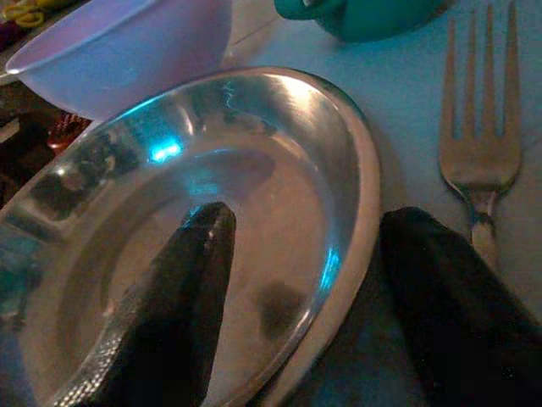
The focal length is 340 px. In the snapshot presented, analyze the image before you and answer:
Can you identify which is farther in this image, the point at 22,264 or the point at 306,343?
the point at 22,264

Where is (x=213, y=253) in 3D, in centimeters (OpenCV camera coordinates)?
(-1.3, 1.2, 7.6)

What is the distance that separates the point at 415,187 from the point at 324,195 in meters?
0.03

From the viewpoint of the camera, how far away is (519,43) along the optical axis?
0.13m

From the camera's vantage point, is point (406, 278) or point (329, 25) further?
point (329, 25)

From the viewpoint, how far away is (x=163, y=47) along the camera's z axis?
0.18 metres

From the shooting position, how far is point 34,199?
17.1cm

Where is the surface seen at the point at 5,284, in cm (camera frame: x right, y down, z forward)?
(-11.7, 3.7, 15.0)

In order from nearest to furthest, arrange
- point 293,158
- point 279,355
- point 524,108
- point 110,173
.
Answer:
point 279,355 < point 524,108 < point 293,158 < point 110,173

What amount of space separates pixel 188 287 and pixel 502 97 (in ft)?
0.41

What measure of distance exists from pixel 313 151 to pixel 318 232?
0.115ft

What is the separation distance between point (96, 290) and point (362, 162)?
135 millimetres

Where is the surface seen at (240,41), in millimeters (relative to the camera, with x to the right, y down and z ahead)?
(-25, -127, 275)

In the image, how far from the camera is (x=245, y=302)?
117mm

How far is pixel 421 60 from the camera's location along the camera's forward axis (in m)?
0.16

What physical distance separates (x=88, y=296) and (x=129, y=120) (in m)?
0.09

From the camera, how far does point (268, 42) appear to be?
0.25 meters

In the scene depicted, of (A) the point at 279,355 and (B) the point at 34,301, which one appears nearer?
(A) the point at 279,355

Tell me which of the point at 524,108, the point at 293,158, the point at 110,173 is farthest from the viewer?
the point at 110,173

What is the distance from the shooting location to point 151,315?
5.9 centimetres

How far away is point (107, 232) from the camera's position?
17.5cm

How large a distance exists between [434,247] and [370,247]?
13 mm

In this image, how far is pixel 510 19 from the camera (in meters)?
0.14
